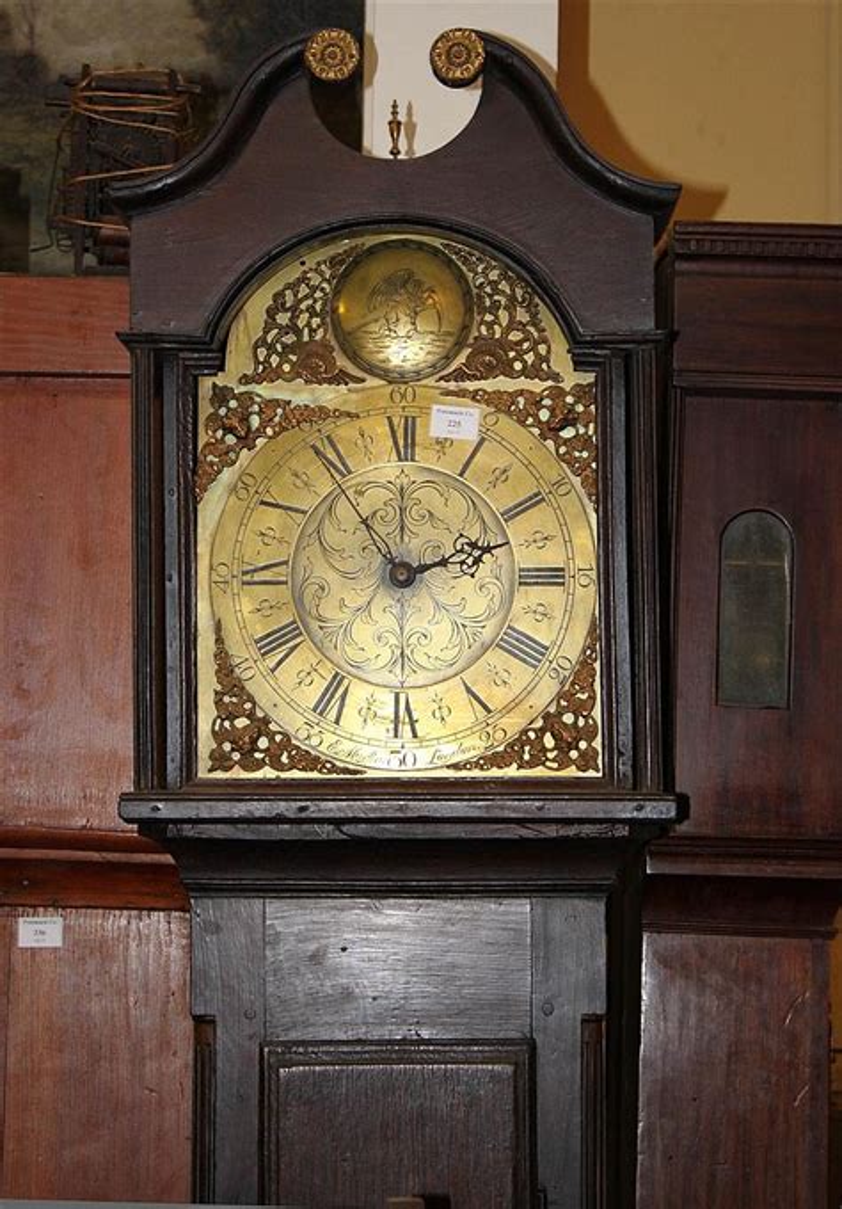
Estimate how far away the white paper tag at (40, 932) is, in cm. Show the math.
Edge pixels: (17, 932), (63, 932)
Real span ≈ 7.7 cm
Span in pixels = 63 - 17 = 46 px
Focal length ≈ 2070 px
Distance from the camera = focal length × real span / span in pixels = 2070 × 7.7 / 46 = 346.5 cm
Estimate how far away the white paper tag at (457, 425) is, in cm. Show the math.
Edge pixels: (429, 423), (480, 423)
Real span ≈ 7.1 cm
Span in pixels = 480 - 429 = 51 px
Distance from the camera = focal length × real span / span in pixels = 2070 × 7.1 / 51 = 288.2 cm
